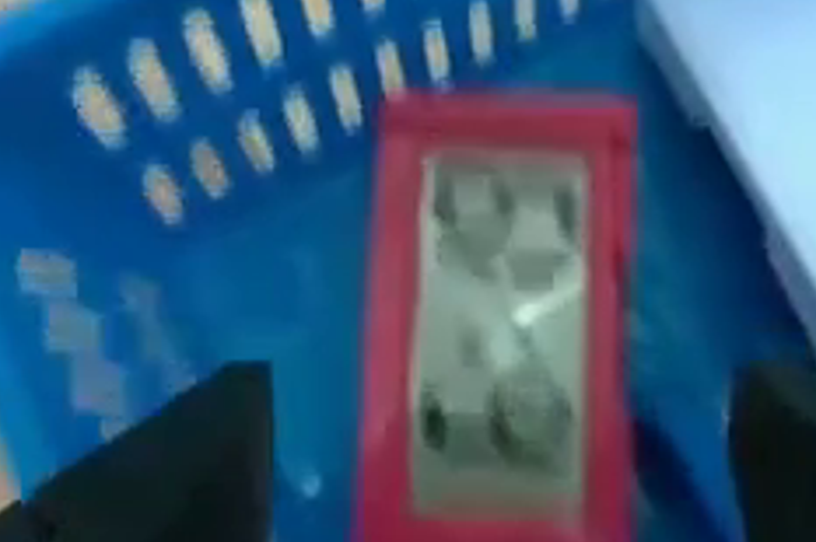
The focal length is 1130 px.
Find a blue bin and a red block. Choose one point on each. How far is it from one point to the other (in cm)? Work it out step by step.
Blue bin: at (141, 138), depth ~ 13.5 cm
Red block: at (495, 333), depth ~ 13.6 cm
Gap in the image plane ~ 4.8 cm
Depth gap = 13.6 - 13.5 = 0.1 cm
Total distance = sqrt(gap in the image plane**2 + depth gap**2) = sqrt(4.8**2 + 0.1**2) = 4.8 cm
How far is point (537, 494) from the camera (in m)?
0.130
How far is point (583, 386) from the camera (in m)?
0.133
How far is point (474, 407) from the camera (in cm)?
13.3
